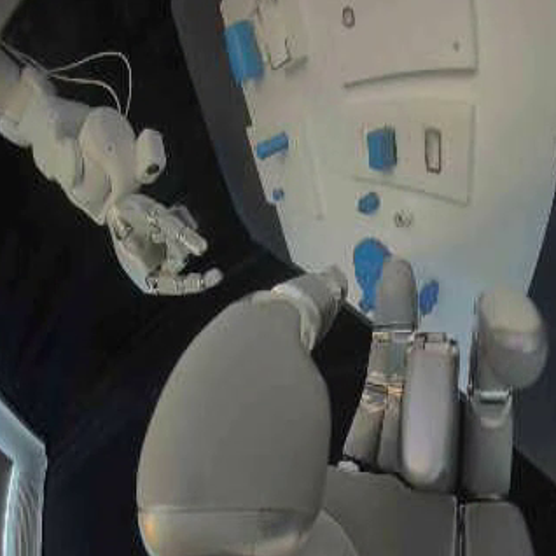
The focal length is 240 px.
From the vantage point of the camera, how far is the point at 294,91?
0.242 m

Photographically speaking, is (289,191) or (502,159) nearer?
(502,159)

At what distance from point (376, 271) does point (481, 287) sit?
0.367ft

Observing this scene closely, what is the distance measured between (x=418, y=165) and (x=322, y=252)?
0.698ft

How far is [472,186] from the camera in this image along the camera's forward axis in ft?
0.392

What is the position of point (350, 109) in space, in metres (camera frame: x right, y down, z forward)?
(0.057, -0.121, 0.187)

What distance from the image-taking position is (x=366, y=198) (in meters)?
0.214

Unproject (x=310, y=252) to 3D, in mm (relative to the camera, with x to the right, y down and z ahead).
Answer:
(53, -34, 393)

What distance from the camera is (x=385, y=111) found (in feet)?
0.515

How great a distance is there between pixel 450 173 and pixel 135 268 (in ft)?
1.170

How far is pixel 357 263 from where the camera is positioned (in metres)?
0.263

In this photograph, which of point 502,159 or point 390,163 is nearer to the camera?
point 502,159

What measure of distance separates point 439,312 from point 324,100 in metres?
0.202

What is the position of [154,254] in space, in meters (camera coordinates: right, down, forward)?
(-0.172, -0.031, 0.317)

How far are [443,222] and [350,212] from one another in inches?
4.46

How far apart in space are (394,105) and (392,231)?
9.9cm

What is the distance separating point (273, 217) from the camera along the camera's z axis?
457mm

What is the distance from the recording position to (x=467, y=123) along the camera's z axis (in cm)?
10.6

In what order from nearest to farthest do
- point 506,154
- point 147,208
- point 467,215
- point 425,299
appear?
point 506,154 < point 467,215 < point 425,299 < point 147,208

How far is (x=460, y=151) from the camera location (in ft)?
0.386

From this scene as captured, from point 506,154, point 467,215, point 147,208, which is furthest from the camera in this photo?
point 147,208

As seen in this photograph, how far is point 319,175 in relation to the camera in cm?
27.4

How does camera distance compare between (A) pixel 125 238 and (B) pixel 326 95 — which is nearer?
(B) pixel 326 95
